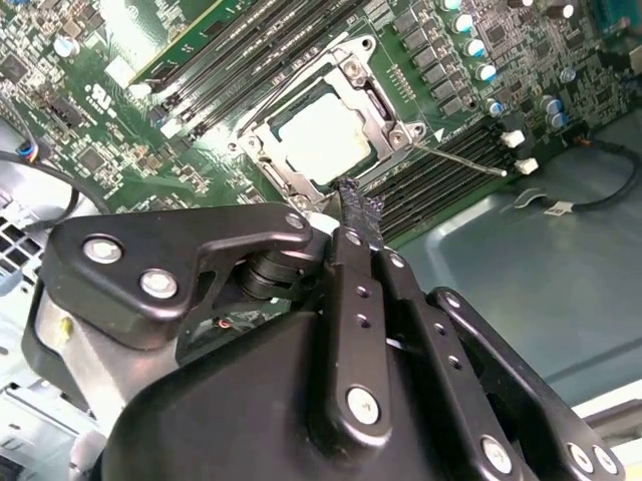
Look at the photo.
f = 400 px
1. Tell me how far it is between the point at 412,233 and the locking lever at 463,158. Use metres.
About 0.058 metres
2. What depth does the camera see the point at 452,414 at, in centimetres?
About 6.9 centimetres
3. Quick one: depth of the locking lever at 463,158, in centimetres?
About 23.8 centimetres
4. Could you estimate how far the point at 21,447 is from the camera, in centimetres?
About 24.6 centimetres
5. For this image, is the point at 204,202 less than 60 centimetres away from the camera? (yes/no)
Yes
